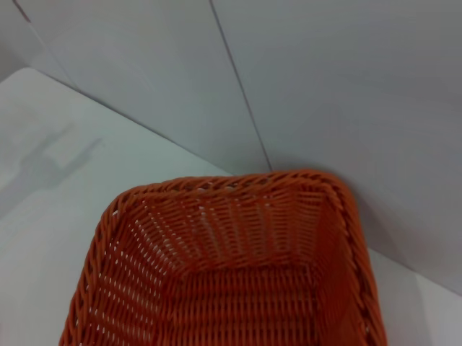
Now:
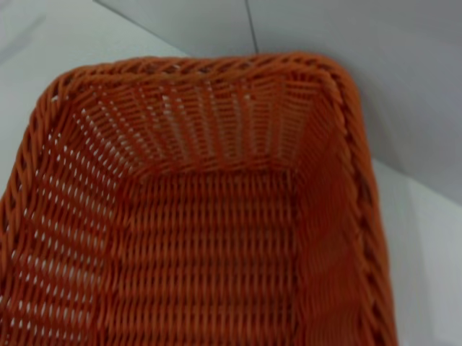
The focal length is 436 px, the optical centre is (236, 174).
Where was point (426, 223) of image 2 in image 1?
[434, 315]
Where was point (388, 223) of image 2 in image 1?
[399, 315]
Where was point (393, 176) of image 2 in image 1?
[401, 270]
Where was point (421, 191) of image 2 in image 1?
[427, 284]
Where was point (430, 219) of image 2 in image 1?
[437, 311]
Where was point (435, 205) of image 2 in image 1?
[441, 297]
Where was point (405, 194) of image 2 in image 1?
[412, 288]
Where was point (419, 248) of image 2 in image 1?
[428, 339]
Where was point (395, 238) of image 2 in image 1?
[405, 330]
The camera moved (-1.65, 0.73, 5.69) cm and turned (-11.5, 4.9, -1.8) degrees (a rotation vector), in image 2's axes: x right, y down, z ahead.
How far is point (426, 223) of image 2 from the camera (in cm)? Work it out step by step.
In image 1: (434, 315)
Lens distortion: small
Corrected for the turn = (434, 315) rotated by (11.5, -4.9, 1.8) degrees = (380, 225)
Parallax in x = 380 − 426 = -46 px
Pixels from centre = 380 − 236 = 144 px
Depth = (focal length × move right − pixels from centre × move ahead) ÷ parallax = (436 × (-1.65) − 144 × 5.69) ÷ (-46) = (-719.4 − 819.36) ÷ (-46) = -1538.76 ÷ (-46) = 33.5 cm
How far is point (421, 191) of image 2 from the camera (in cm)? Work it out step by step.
In image 1: (427, 284)
Lens distortion: small
Corrected for the turn = (427, 284) rotated by (11.5, -4.9, 1.8) degrees = (377, 197)
Parallax in x = 377 − 421 = -44 px
Pixels from centre = 377 − 236 = 141 px
Depth = (focal length × move right − pixels from centre × move ahead) ÷ parallax = (436 × (-1.65) − 141 × 5.69) ÷ (-44) = (-719.4 − 802.29) ÷ (-44) = -1521.69 ÷ (-44) = 34.6 cm
